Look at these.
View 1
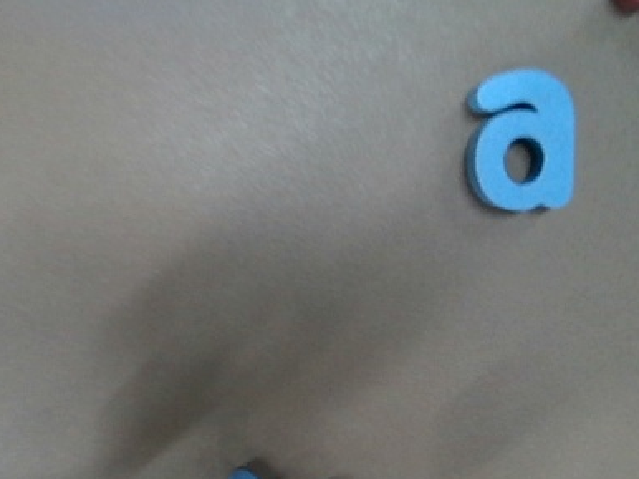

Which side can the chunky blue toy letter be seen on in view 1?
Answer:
right
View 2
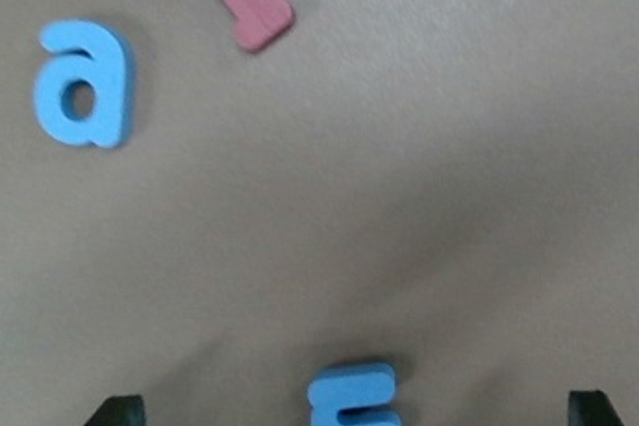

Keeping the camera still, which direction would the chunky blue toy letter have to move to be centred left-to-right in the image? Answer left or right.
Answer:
right
